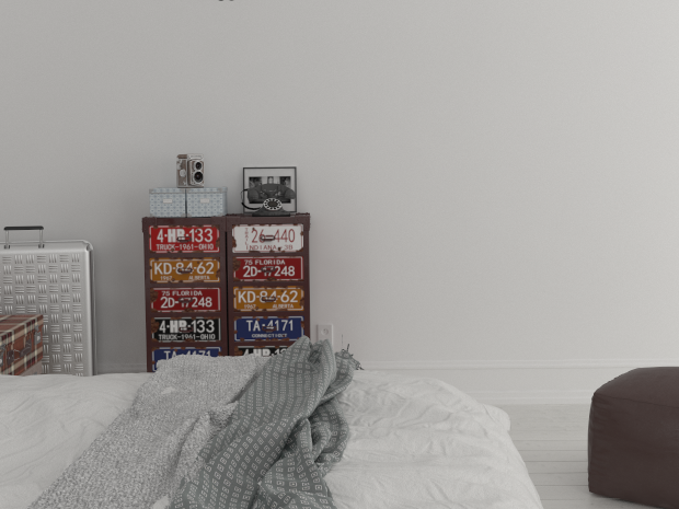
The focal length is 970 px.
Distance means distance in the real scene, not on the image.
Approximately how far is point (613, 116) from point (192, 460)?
131 inches

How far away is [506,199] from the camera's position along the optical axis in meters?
4.66

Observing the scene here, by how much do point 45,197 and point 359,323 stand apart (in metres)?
1.63

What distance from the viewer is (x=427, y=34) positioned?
4.58 metres

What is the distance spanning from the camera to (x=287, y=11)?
14.9 ft

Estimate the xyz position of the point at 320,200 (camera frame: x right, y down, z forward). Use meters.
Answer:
(-0.09, -0.26, 4.64)

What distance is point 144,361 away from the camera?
469cm

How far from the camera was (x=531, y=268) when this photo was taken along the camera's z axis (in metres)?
4.69

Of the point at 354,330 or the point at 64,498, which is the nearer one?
the point at 64,498

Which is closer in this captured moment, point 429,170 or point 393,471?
point 393,471

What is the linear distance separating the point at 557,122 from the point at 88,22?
7.45 ft

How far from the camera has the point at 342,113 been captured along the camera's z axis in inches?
181

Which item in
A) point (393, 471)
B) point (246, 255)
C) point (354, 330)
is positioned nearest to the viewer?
point (393, 471)

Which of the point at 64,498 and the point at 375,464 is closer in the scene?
the point at 64,498

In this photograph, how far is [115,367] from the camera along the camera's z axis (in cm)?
468

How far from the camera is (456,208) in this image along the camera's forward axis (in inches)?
183

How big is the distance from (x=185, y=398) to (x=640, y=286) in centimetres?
295

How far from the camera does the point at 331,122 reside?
4602 millimetres

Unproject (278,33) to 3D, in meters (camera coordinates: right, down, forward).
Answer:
(-0.29, -1.04, 4.56)

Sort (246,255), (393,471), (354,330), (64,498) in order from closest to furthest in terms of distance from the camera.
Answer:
(64,498), (393,471), (246,255), (354,330)

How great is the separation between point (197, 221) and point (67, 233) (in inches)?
28.5

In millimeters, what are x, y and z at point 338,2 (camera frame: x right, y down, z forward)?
(-3, -1185, 4551)

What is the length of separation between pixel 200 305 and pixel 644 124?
225cm
